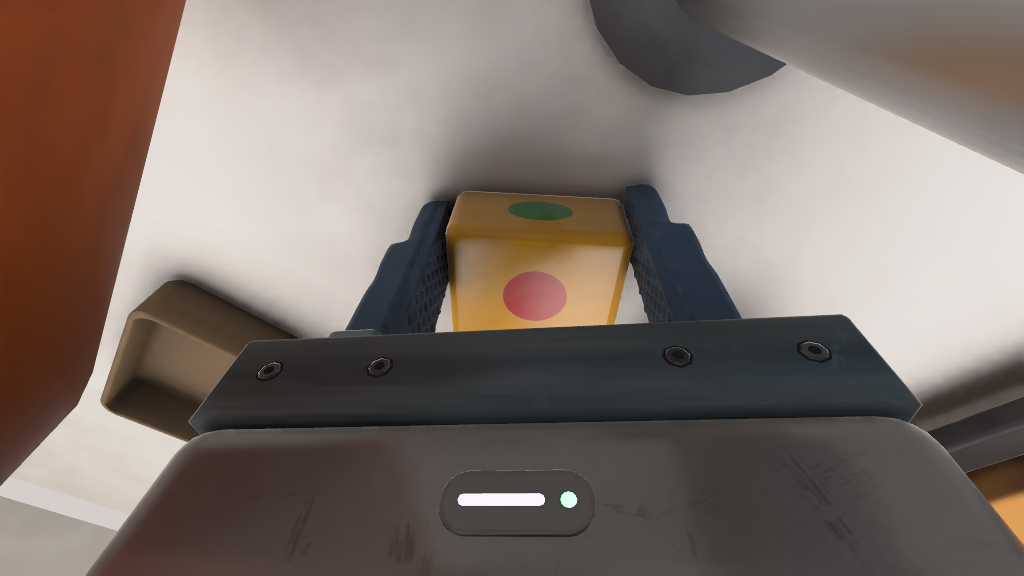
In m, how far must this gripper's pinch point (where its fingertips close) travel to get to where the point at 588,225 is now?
0.030

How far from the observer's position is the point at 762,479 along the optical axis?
0.052 metres

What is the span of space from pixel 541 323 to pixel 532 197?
4.5 centimetres

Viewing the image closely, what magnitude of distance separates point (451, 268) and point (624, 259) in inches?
2.21

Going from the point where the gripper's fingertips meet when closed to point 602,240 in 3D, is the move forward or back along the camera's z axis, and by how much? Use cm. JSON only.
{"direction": "back", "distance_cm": 2.9}

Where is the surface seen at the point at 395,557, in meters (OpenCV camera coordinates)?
(-0.013, 0.031, 0.050)

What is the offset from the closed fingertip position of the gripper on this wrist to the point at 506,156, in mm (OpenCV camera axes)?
(-11, -19, -13)

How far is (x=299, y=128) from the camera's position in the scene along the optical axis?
14.6cm

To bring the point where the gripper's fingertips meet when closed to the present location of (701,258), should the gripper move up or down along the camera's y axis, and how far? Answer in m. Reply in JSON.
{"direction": "down", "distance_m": 0.019}

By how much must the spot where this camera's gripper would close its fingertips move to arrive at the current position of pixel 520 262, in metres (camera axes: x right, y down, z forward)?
(-0.007, 0.018, -0.023)

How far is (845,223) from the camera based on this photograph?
156mm

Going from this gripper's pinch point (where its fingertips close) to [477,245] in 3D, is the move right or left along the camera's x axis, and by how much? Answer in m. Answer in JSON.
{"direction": "left", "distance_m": 0.020}

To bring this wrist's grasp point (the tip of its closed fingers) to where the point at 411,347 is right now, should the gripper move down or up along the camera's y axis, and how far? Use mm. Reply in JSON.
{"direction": "down", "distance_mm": 37}

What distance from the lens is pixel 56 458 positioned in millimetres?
1927

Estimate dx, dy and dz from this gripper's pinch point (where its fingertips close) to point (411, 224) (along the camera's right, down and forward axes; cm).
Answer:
(-4.9, 0.2, 0.6)

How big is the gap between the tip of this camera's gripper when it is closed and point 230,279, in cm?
13.8

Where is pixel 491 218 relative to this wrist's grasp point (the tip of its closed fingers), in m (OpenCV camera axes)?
(-0.016, 0.004, -0.023)

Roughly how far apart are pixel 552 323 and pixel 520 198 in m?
0.046

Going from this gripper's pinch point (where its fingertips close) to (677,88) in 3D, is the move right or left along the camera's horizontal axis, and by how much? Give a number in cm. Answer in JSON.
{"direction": "right", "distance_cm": 3.8}

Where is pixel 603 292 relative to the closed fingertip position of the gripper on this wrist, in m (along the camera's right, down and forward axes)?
(0.021, 0.028, -0.017)
